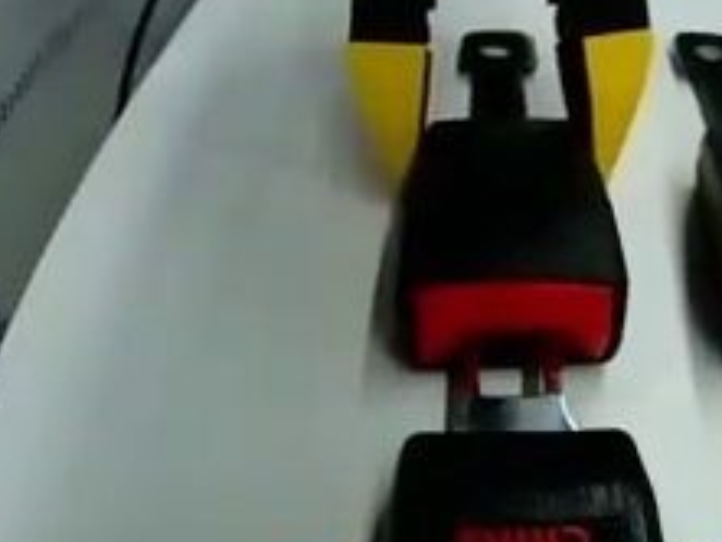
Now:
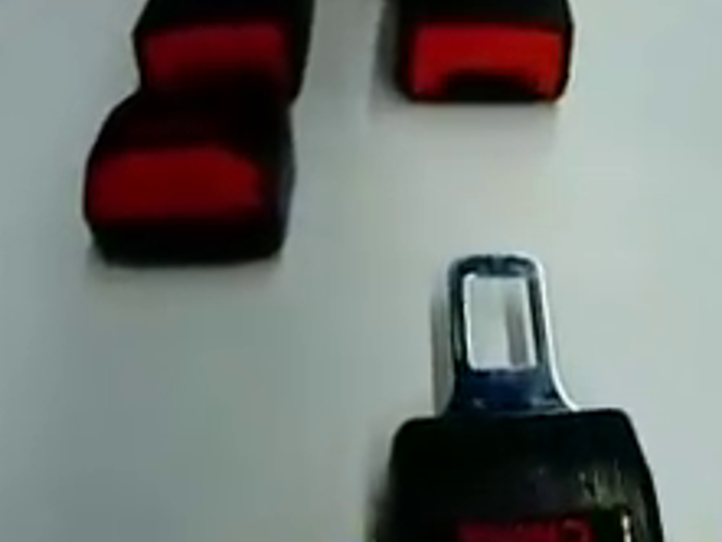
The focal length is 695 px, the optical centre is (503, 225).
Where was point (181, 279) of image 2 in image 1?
out of view
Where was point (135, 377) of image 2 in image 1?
out of view
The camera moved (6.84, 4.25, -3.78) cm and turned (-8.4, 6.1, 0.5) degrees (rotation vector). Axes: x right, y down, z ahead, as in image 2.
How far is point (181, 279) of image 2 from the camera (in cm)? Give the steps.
In image 1: out of view, so can't triangulate
Estimated depth ≈ 17.3 cm
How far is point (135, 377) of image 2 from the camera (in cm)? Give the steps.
In image 1: out of view, so can't triangulate
Estimated depth ≈ 15.5 cm
